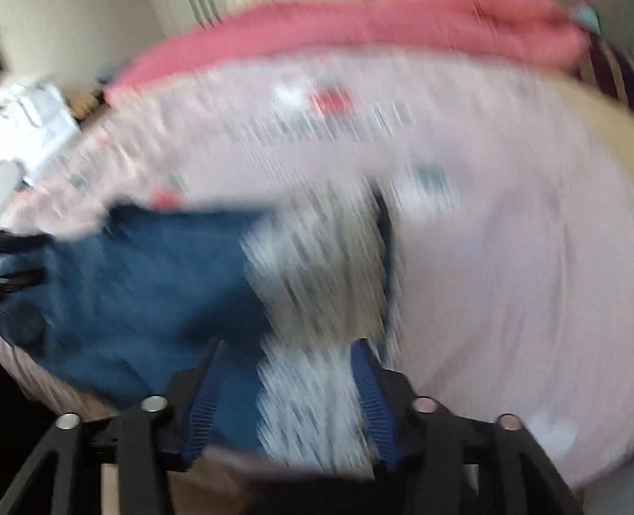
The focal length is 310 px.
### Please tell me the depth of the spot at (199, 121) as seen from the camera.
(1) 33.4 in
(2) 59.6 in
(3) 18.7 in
3

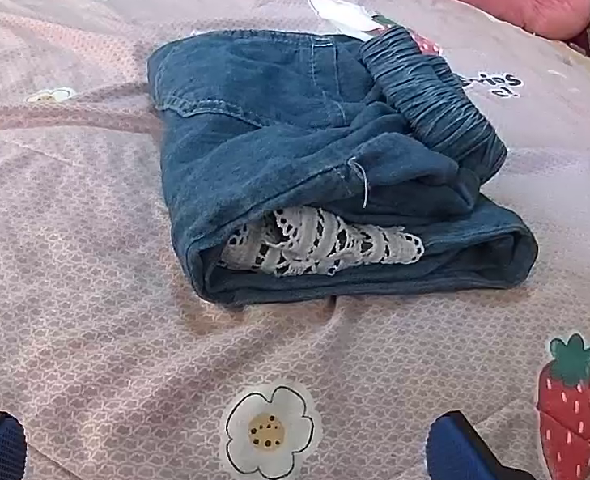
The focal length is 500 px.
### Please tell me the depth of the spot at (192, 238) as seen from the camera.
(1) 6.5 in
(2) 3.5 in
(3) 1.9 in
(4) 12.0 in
1

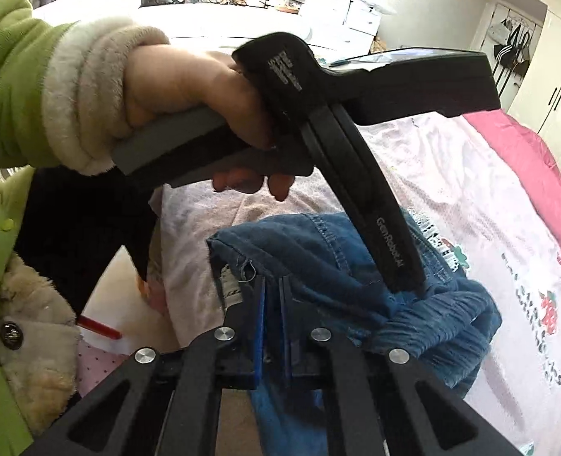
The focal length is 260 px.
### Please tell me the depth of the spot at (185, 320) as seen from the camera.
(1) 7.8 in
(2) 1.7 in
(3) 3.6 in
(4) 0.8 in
1

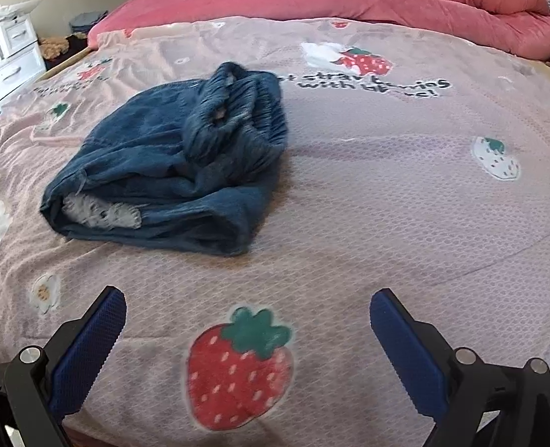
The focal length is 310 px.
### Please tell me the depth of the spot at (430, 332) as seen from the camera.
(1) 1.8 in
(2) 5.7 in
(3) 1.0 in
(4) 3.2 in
4

